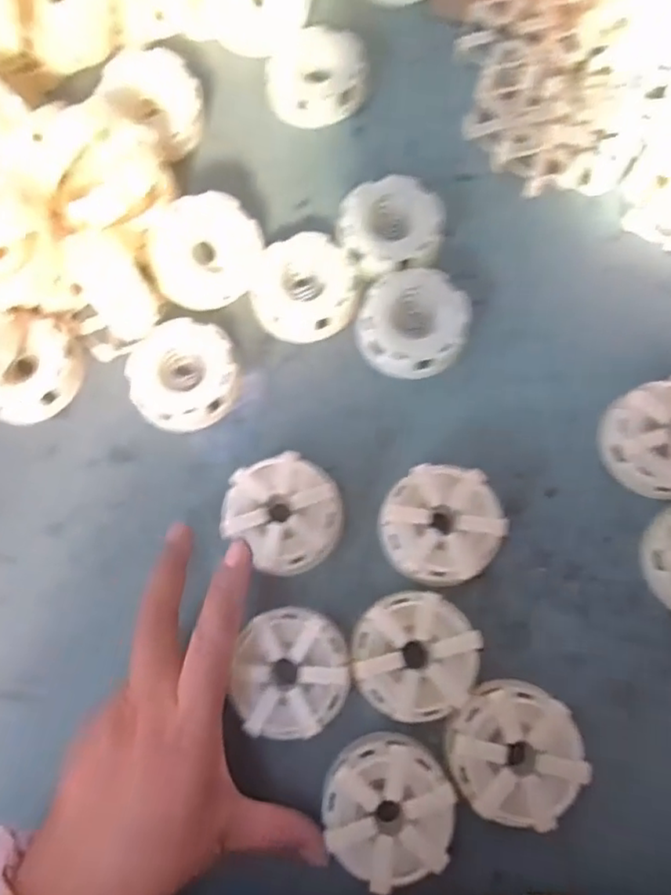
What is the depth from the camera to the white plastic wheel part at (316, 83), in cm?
44.4
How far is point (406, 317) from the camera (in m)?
0.383
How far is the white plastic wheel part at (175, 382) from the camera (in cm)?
38.8
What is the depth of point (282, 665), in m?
0.324
